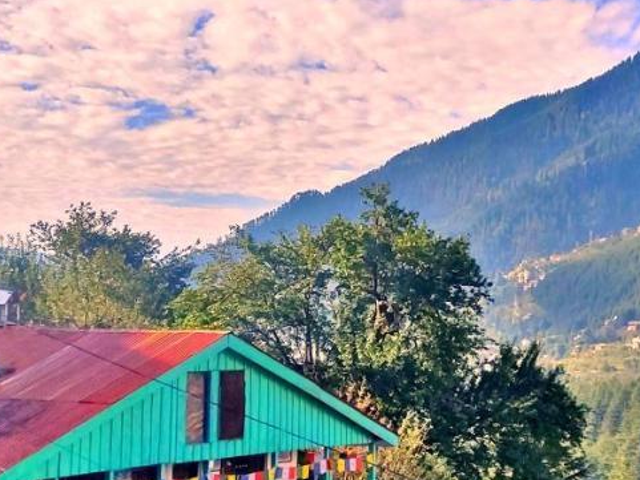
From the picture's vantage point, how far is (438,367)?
134 feet

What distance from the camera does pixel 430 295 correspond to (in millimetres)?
42688

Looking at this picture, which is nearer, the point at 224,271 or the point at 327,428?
the point at 327,428

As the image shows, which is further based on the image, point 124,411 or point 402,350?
point 402,350

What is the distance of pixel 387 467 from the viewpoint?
34.2 m

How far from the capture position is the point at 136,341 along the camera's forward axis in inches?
884

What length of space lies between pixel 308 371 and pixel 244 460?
19.3 metres

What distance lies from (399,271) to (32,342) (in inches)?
824

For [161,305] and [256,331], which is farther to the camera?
[161,305]

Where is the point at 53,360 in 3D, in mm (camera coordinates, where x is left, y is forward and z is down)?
(4726, 22167, 2191)

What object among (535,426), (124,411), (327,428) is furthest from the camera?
(535,426)

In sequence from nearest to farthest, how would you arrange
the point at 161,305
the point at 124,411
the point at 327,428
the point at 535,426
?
the point at 124,411, the point at 327,428, the point at 535,426, the point at 161,305

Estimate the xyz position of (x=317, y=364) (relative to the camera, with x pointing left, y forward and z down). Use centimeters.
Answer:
(0, 4246, 452)

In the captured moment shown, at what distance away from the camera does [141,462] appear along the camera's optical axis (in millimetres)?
20069

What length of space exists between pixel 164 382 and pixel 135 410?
0.74 meters

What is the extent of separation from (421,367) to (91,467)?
74.2 feet

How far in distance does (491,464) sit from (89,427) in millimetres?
23855

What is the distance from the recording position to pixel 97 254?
62.9 metres

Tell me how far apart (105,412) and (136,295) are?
41.5 m

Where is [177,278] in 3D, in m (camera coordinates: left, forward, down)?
(8.35, 72.32, 2.32)

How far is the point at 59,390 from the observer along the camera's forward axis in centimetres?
2043

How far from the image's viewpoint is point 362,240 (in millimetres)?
43053

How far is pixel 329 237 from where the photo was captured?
44.7 m
